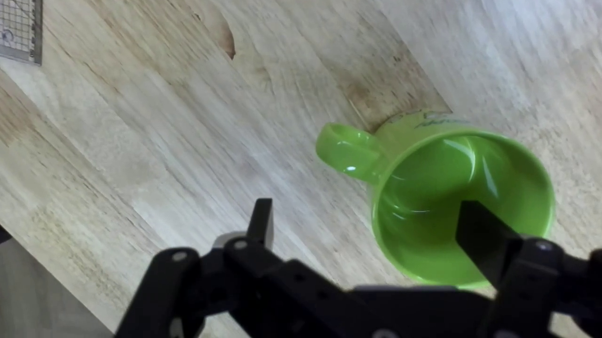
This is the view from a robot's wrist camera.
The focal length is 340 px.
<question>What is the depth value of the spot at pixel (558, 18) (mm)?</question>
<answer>around 223mm</answer>
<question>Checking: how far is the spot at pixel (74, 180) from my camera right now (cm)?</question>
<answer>around 30.2cm</answer>
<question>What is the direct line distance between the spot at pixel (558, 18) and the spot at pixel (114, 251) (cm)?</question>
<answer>around 39.3cm</answer>
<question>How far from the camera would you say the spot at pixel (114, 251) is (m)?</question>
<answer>around 0.320m</answer>
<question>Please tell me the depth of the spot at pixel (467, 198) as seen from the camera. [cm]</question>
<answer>around 24.4cm</answer>
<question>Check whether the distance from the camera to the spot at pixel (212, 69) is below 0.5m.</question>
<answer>yes</answer>
